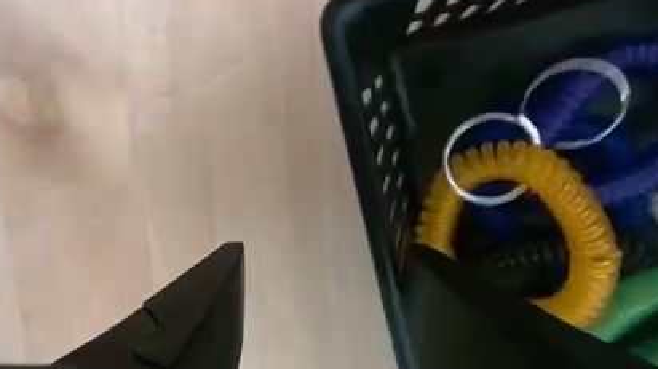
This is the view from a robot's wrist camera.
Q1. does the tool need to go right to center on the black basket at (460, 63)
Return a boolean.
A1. true

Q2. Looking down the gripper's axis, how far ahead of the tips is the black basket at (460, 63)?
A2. approximately 7.8 cm

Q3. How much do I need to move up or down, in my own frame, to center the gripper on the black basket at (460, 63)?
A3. up: 3.2 cm

